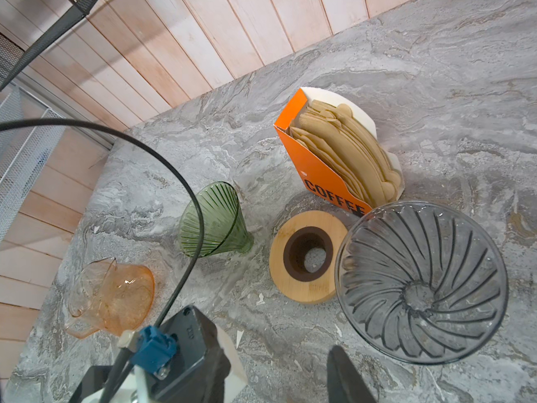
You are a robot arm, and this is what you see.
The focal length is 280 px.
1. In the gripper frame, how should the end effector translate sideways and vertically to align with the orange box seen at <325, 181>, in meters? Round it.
It's 0.06m right and 0.03m down in the gripper's frame.
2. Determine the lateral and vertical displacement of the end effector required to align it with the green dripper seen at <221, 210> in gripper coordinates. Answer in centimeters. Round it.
Go 7cm left and 9cm down.
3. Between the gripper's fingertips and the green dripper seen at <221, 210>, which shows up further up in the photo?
The green dripper seen at <221, 210> is further up in the photo.
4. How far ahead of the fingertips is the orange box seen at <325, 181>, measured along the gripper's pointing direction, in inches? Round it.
9in in the pointing direction.
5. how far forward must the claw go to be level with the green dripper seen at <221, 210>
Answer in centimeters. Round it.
About 27cm.
